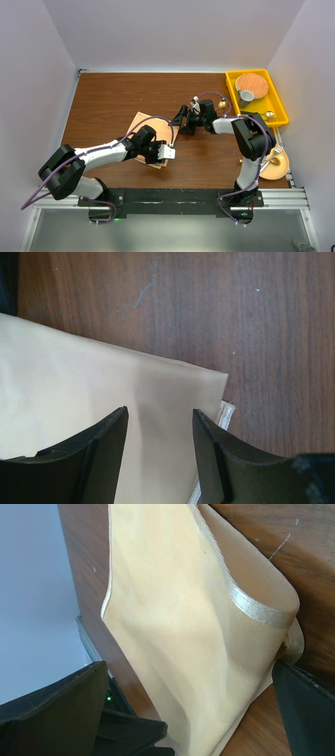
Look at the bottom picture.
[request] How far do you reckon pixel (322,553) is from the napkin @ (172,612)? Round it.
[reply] 14cm
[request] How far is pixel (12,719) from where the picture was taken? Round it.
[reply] 8cm
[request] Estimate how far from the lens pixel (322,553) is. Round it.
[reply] 11cm
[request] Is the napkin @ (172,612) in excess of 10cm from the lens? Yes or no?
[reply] yes
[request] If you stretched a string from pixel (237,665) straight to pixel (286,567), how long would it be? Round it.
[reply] 5cm
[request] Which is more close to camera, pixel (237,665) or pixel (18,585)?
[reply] pixel (237,665)
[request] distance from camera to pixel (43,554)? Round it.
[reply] 66cm
